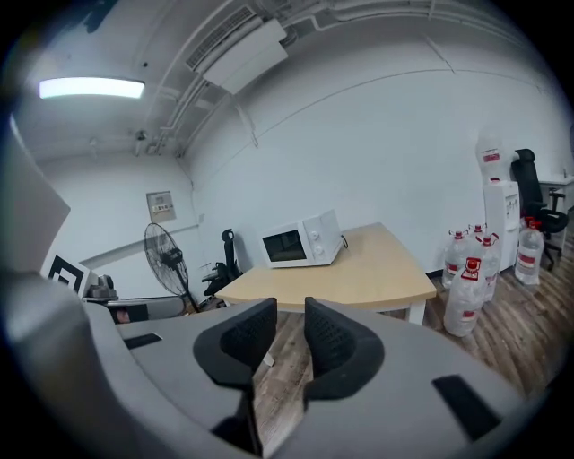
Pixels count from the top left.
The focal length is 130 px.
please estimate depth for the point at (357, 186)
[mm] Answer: 1229 millimetres from the camera.
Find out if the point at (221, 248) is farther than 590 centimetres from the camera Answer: no
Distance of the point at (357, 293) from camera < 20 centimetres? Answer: no
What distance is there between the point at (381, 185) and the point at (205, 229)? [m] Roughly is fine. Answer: Roughly 2.89 metres.
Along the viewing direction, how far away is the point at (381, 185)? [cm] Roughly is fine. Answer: Close to 112 centimetres.
